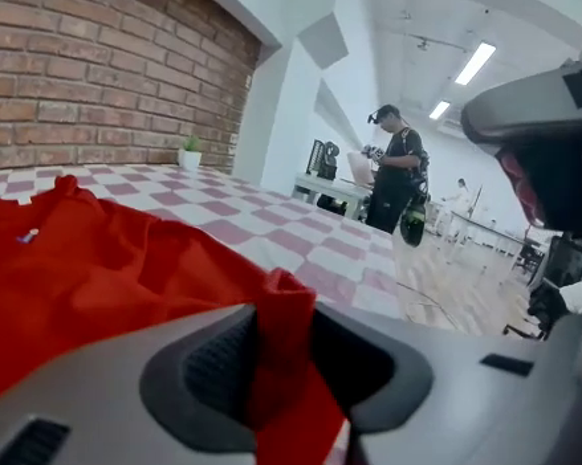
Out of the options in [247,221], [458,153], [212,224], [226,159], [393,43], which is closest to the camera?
[212,224]

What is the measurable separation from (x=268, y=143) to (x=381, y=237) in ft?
2.251

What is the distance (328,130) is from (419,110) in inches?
142.64

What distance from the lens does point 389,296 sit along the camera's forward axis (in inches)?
10.51

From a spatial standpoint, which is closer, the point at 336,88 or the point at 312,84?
the point at 312,84

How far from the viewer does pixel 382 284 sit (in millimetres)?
293

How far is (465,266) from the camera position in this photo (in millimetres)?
2885

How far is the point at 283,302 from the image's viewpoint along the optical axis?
106 millimetres

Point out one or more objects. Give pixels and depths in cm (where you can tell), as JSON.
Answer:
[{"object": "red cloth", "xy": [281, 361], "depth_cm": 10.7}, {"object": "person", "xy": [398, 182]}]

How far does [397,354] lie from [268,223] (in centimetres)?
35.6

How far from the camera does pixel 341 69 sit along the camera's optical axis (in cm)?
140.1

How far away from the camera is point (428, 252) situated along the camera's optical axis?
3126mm

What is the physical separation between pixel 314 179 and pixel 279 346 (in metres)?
1.423

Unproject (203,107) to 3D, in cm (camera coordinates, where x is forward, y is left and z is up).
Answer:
(69.4, 36.6, 51.4)

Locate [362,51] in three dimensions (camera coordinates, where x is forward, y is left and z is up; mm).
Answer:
(1747, -881, 2131)

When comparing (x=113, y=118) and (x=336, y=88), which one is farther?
(x=336, y=88)

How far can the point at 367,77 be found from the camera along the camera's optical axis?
2348 millimetres

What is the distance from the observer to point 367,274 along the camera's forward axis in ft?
1.022
